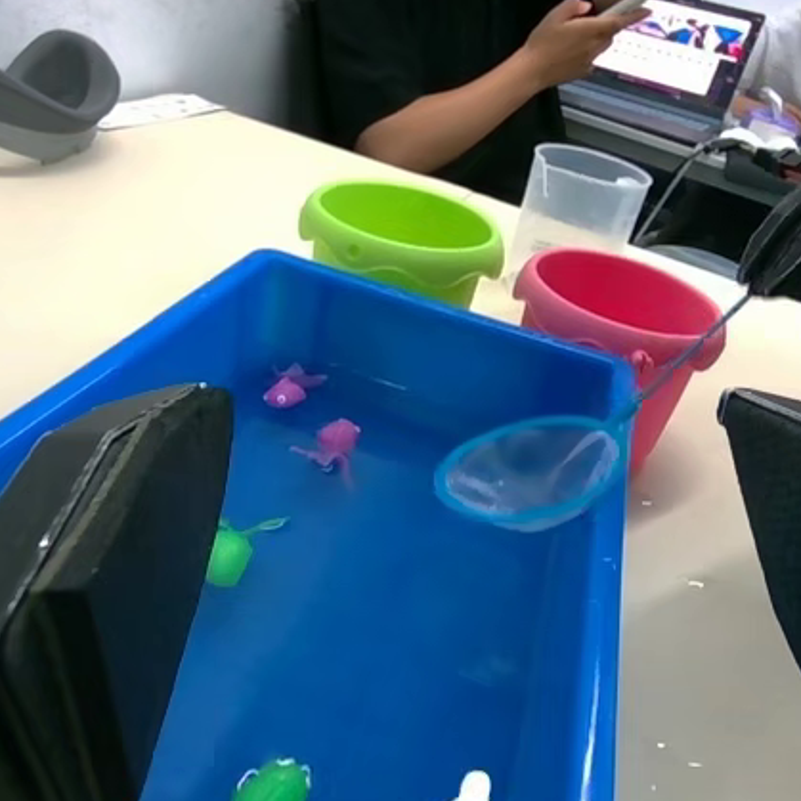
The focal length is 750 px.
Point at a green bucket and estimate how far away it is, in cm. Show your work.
Location: (413, 259)
Edge pixels: (305, 205), (502, 267)
Apparent size = √((502 - 305)² + (267 - 205)²) = 207 px
True size ≈ 11.5 cm
Distance = focal length · true size / apparent size = 750 · 11.5 / 207 = 41.7 cm
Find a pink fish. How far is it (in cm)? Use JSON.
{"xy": [337, 436], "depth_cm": 36.0}
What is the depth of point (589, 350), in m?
0.358
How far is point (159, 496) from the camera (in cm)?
7.0
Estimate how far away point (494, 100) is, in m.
0.940
